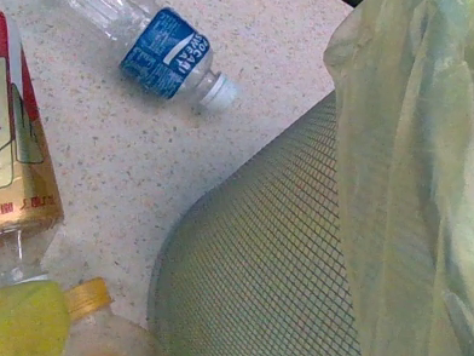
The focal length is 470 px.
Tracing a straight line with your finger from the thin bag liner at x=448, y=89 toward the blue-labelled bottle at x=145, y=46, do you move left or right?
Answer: left
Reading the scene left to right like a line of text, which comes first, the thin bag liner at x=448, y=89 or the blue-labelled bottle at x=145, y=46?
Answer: the blue-labelled bottle
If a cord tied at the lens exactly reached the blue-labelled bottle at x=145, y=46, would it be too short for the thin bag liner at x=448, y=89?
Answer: no
